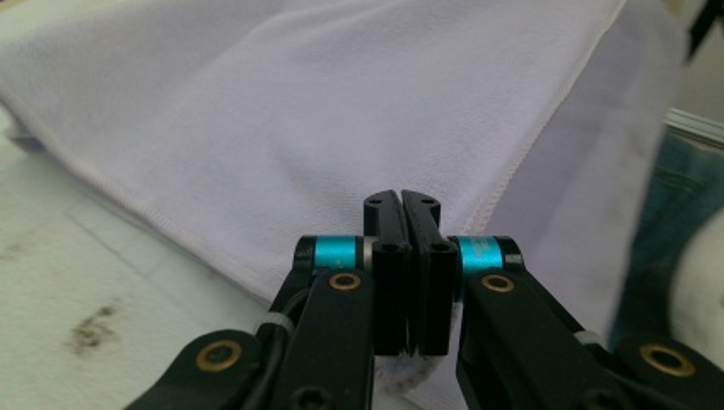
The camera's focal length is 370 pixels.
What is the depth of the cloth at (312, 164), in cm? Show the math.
Actual size ≈ 33.6 cm
Opposite edges: (65, 164), (649, 164)
Size in pixels = 649 - 65 = 584 px
Depth = focal length * actual size / size in pixels = 370 * 33.6 / 584 = 21.3 cm
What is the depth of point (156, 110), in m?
0.23
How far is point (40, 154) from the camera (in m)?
0.23
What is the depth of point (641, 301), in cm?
24.8
